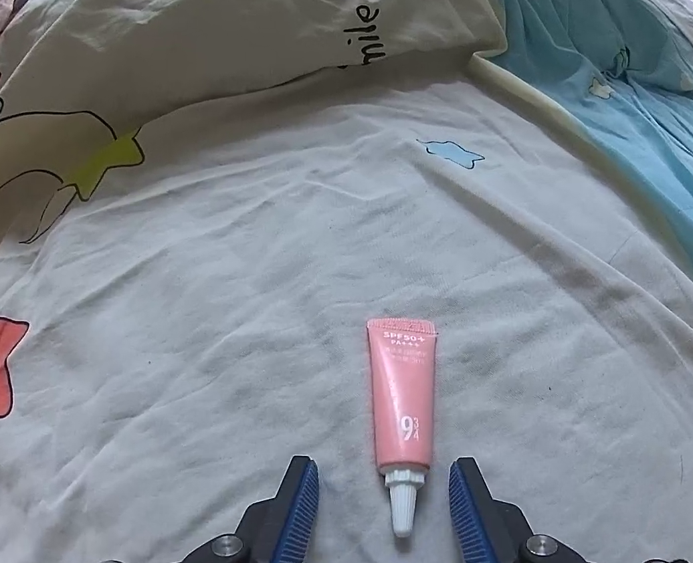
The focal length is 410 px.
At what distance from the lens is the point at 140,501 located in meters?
0.111

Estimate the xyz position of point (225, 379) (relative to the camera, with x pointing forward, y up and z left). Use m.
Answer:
(0.137, -0.033, 0.043)

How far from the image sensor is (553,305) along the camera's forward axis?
146 mm

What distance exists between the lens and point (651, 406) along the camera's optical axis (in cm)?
11.8

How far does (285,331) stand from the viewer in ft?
0.480

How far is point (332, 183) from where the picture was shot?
19.4cm

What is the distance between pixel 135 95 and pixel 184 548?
246mm

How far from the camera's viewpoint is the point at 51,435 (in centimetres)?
12.7

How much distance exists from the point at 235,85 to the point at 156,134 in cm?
5.6

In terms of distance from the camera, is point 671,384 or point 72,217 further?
point 72,217

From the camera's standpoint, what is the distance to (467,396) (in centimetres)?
12.7

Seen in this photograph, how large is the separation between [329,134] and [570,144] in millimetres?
140

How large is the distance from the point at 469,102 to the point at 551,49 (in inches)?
4.44

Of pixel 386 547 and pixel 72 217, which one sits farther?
pixel 72 217

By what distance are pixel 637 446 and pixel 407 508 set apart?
87mm

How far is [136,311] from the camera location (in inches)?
6.21

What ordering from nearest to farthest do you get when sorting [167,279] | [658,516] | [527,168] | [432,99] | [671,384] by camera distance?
[658,516]
[671,384]
[167,279]
[527,168]
[432,99]

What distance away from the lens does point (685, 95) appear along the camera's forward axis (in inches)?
11.53

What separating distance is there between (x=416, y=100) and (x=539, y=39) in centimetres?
13.7

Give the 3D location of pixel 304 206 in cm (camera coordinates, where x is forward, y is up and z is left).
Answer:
(18.5, 3.4, 1.9)

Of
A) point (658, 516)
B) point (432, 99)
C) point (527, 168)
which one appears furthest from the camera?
point (432, 99)

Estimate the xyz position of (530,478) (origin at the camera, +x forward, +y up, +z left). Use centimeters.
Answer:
(10.8, -6.0, -5.8)

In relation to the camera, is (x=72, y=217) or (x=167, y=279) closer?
(x=167, y=279)
